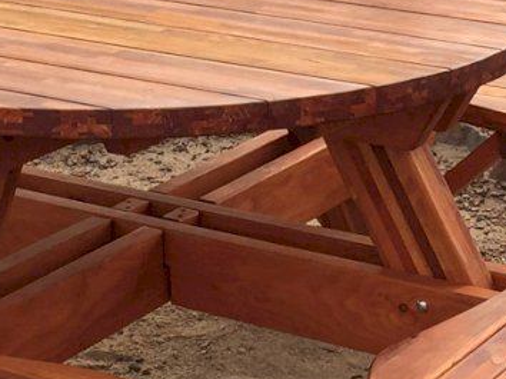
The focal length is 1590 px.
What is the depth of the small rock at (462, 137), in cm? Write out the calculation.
Opposite edges: (438, 131), (484, 141)
Physical size ≈ 15.8 cm
Apparent size = √((484 - 438)² + (141 - 131)²) = 47 px
Distance = focal length × physical size / apparent size = 1590 × 15.8 / 47 = 534.5 cm
